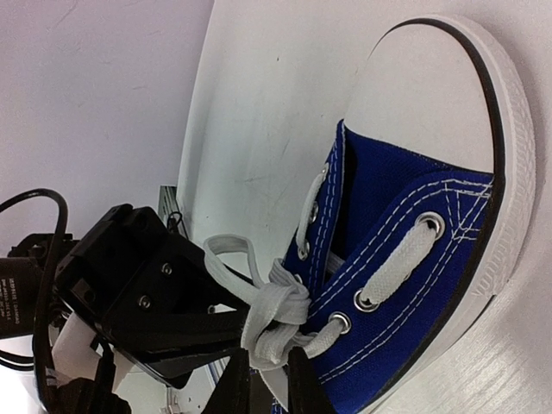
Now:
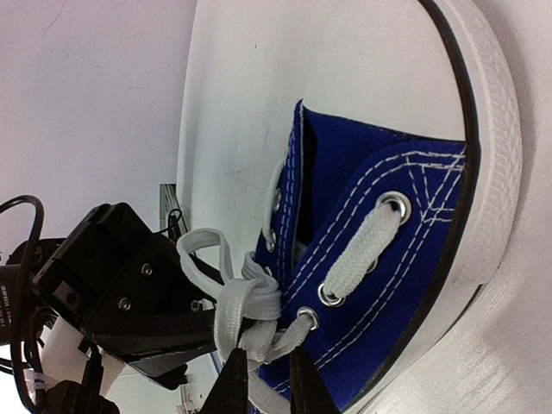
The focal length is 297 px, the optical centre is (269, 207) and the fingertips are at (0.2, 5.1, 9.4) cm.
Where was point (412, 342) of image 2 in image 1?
[432, 346]
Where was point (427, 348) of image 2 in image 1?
[442, 351]
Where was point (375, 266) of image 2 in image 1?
[409, 276]
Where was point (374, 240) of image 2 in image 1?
[413, 253]
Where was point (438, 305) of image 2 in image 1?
[457, 313]
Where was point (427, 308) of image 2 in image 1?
[448, 315]
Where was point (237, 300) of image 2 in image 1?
[273, 304]
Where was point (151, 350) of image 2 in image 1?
[169, 348]
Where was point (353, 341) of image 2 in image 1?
[382, 343]
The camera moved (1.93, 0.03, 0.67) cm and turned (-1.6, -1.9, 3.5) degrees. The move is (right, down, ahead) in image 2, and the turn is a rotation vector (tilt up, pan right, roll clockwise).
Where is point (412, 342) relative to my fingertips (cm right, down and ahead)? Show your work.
In image 1: (432, 346)
Lens distortion: too large to triangulate
Depth by eye: about 8.6 cm
Right of the camera: about 4.9 cm
Down from the camera: about 4.6 cm
From the fingertips = (right, down, depth) - fingertips = (4.9, 4.6, 8.6) - (0.2, 5.1, 9.4) = (4.7, -0.5, -0.8) cm
Is that point where the fingertips would close? maybe
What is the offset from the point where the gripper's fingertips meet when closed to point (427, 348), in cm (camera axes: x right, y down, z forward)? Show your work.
In image 1: (442, 351)
Lens distortion: too large to triangulate
Depth by eye: about 9.0 cm
Right of the camera: about 5.7 cm
Down from the camera: about 5.1 cm
From the fingertips = (right, down, depth) - fingertips = (5.7, 5.1, 9.0) - (0.2, 5.1, 9.4) = (5.5, 0.0, -0.4) cm
Is that point where the fingertips would close? no
